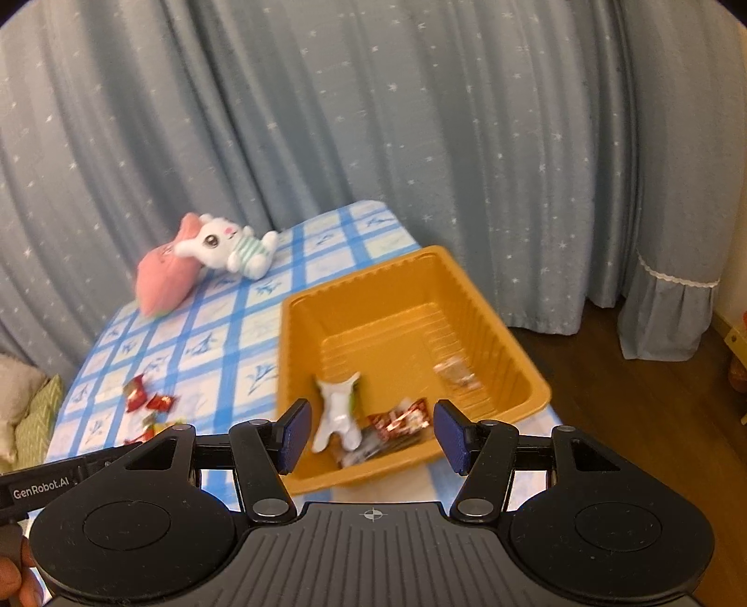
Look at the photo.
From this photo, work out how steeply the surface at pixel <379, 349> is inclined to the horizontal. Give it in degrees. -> 1°
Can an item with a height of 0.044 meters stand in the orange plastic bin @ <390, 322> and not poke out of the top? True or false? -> true
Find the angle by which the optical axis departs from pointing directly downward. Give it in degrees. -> 55°
